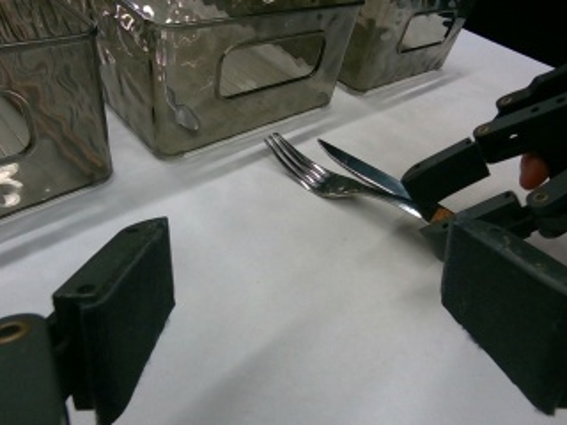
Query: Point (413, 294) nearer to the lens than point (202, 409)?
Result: no
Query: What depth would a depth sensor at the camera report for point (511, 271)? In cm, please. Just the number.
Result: 6.6
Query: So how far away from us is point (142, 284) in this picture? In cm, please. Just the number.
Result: 7.9
